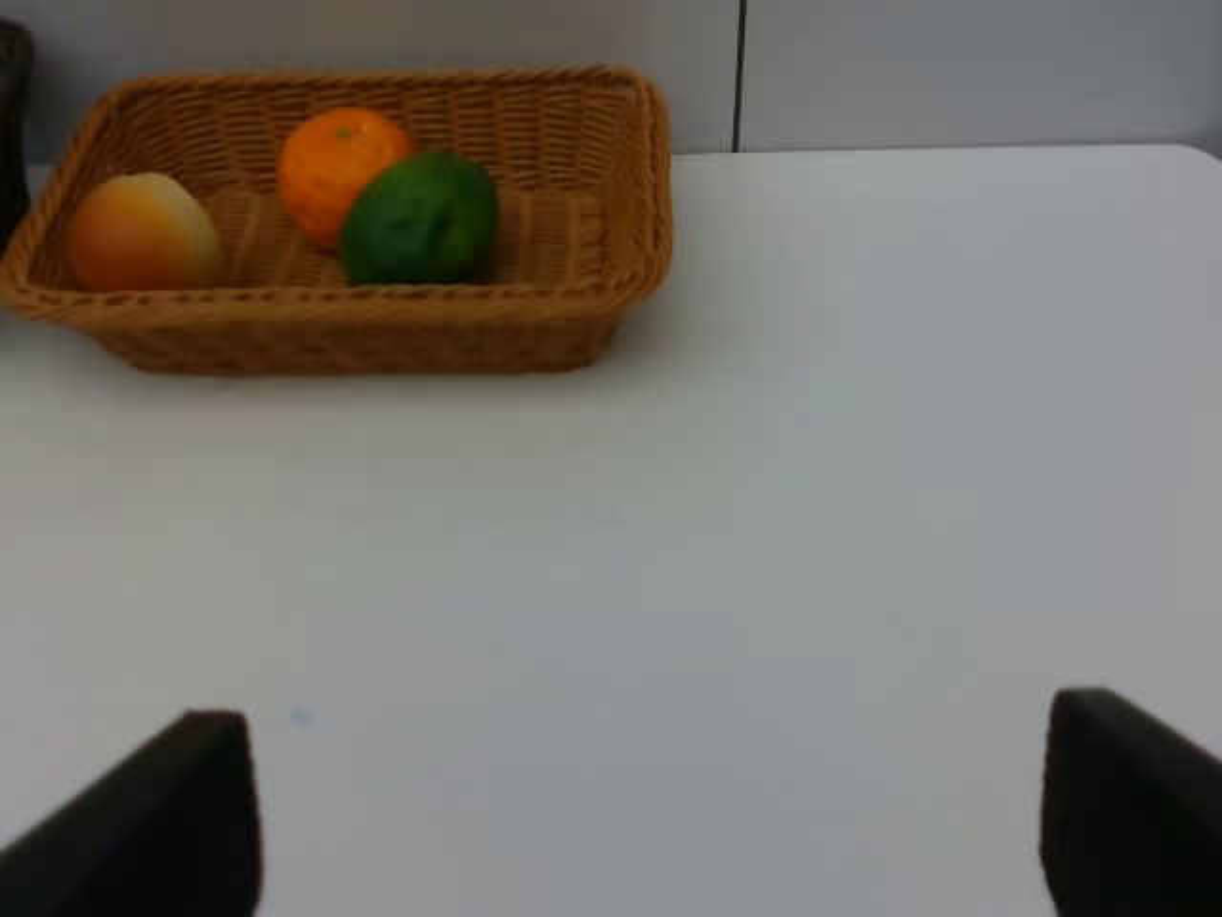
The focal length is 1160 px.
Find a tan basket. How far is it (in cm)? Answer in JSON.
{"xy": [382, 335], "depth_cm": 51.9}
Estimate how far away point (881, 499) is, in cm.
49.3
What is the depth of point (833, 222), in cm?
62.9
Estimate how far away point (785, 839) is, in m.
0.391
